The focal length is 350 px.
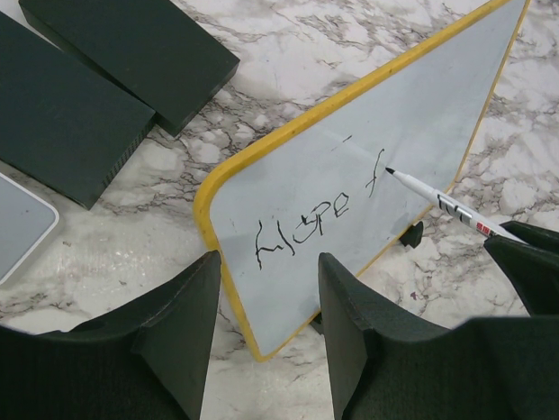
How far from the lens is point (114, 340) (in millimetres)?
60

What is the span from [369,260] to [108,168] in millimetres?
245

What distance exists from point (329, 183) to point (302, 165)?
0.033m

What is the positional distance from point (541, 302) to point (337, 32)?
364 mm

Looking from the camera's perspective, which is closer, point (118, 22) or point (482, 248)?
point (118, 22)

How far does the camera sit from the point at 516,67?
21.40 inches

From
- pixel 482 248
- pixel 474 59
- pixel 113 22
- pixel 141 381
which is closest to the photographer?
pixel 141 381

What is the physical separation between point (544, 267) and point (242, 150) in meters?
0.181

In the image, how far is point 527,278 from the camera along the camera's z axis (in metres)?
0.207

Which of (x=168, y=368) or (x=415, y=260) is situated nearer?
(x=168, y=368)

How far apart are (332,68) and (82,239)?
0.321 m

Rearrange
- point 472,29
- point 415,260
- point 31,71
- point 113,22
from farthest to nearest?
point 415,260 → point 113,22 → point 31,71 → point 472,29

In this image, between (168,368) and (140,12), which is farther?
(140,12)

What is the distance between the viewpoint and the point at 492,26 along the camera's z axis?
24.0 cm

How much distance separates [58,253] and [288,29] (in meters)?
0.332

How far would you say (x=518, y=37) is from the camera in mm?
564

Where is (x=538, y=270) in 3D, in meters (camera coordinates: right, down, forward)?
(0.150, 0.035, 0.199)

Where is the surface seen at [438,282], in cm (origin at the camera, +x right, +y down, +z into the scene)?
(18.3, 8.3, 39.8)

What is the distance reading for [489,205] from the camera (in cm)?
45.4

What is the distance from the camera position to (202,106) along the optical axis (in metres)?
0.342

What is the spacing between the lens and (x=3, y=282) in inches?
9.65

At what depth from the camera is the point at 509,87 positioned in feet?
1.726

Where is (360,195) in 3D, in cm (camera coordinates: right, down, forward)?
(5.6, -1.0, 24.1)
